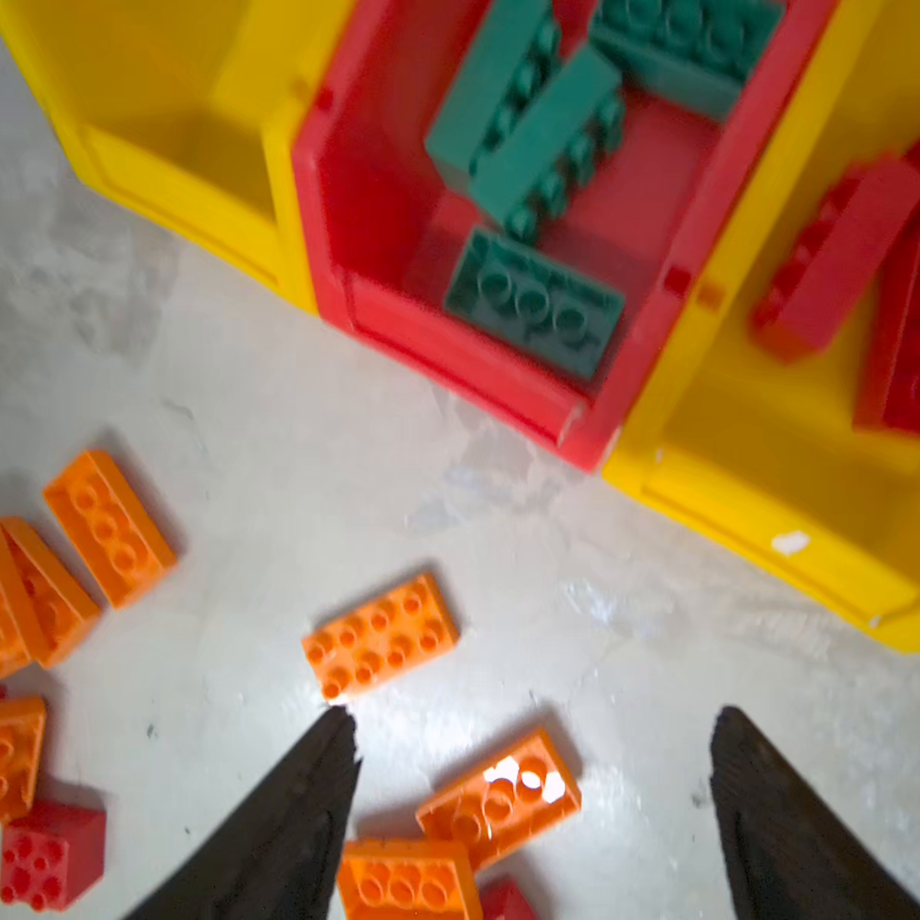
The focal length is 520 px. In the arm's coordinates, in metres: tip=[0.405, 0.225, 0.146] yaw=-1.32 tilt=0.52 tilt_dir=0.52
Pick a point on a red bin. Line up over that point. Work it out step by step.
Red bin: pixel (379, 200)
Spot straight below the gripper: (571, 590)
Error right in the image: about -0.065 m
Error up in the image: about 0.137 m
Image right, in the arm's axes = (cos(yaw), sin(yaw)) = (cos(-1.32), sin(-1.32)) = (0.248, -0.969)
Image up, in the arm's axes = (-sin(yaw), cos(yaw)) = (0.969, 0.248)
Move = error right * image right + error up * image up = -0.065 * (0.248, -0.969) + 0.137 * (0.969, 0.248) = (0.117, 0.097) m
Target = tip + move = (0.405, 0.225) + (0.117, 0.097) = (0.522, 0.322) m
Distance to move = sqrt(0.117^2 + 0.097^2) = 0.152 m
Lined up before moving (within 0.02 m)? 0.152 >= 0.02, so no
